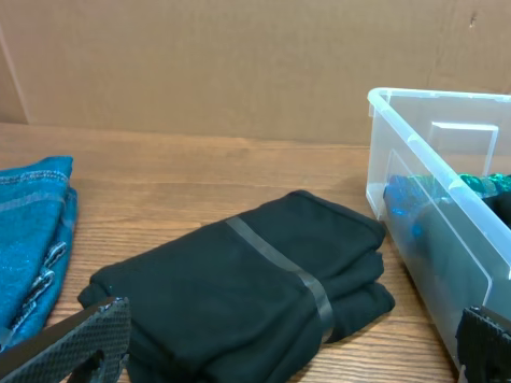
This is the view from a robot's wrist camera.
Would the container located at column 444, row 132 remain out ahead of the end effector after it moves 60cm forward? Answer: no
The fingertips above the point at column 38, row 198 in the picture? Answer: no
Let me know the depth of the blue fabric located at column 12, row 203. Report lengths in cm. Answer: 32.5cm
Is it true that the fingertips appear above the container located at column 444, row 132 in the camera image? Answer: no
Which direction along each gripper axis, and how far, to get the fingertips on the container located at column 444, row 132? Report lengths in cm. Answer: right by 19.1cm, down by 5.4cm, forward by 37.0cm
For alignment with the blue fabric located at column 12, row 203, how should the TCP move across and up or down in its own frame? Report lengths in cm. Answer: left by 26.8cm, down by 7.9cm
